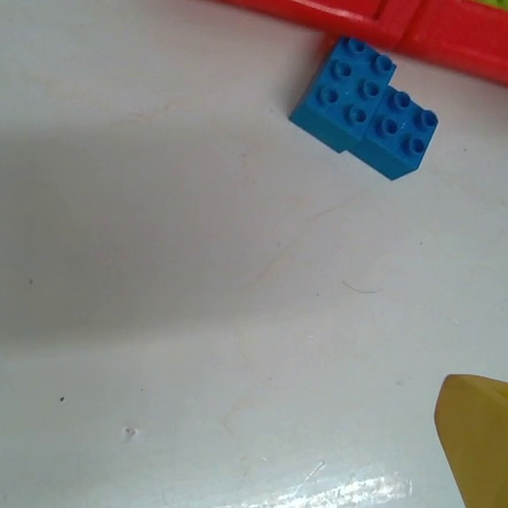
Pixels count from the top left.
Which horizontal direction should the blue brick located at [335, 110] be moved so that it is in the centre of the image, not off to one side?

Left.

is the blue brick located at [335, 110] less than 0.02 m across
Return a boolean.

False

